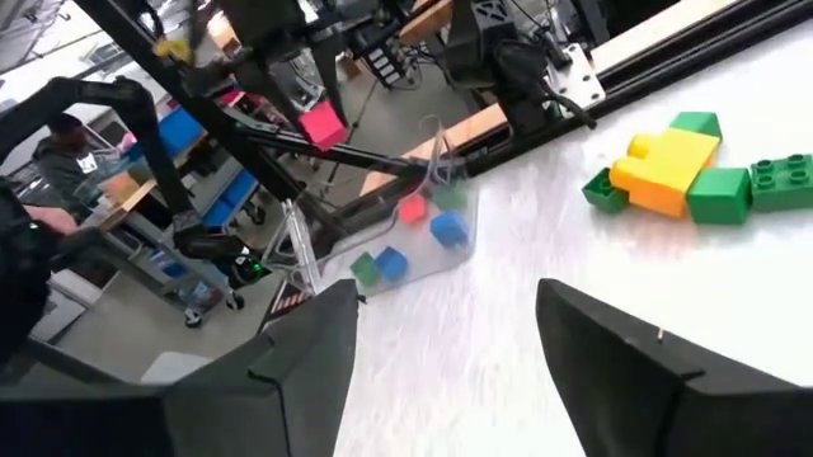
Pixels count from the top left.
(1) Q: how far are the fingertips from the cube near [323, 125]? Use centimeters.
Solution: I'd put it at 30.1 centimeters.
